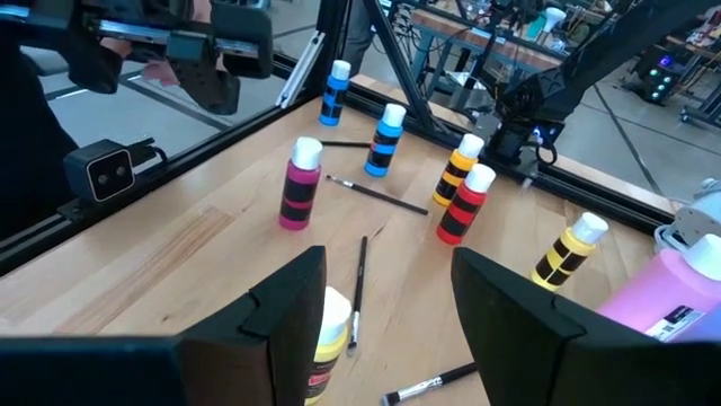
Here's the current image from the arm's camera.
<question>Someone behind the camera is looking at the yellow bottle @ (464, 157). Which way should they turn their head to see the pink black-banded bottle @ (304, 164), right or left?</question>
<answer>Left</answer>
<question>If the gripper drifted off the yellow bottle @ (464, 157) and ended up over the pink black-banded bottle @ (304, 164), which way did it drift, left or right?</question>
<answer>Left</answer>
